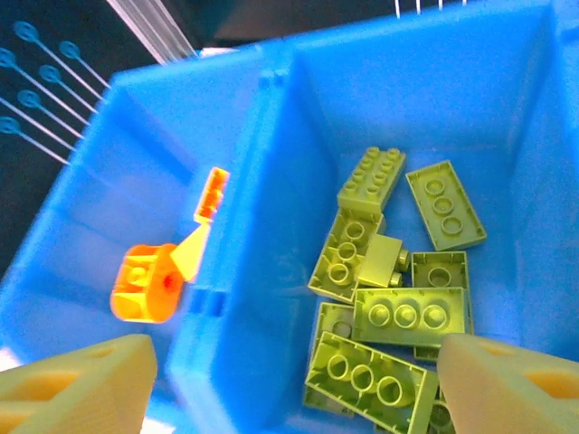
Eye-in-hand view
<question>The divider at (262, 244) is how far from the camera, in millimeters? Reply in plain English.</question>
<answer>The divider at (262, 244) is at a depth of 185 millimeters.</answer>
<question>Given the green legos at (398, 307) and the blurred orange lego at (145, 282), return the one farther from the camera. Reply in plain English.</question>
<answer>Looking at the green legos at (398, 307) and the blurred orange lego at (145, 282), the one further back is the blurred orange lego.</answer>
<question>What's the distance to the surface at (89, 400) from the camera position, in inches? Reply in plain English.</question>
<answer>The surface at (89, 400) appears at a camera distance of 2.5 inches.</answer>
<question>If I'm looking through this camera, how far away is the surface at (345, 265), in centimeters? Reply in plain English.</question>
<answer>From where the picture was taken, the surface at (345, 265) is about 23.7 centimeters away.</answer>
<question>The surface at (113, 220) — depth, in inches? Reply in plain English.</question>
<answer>From the viewpoint of this photo, the surface at (113, 220) is 10.9 inches away.</answer>
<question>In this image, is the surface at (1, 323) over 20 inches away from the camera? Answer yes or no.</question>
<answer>No.</answer>
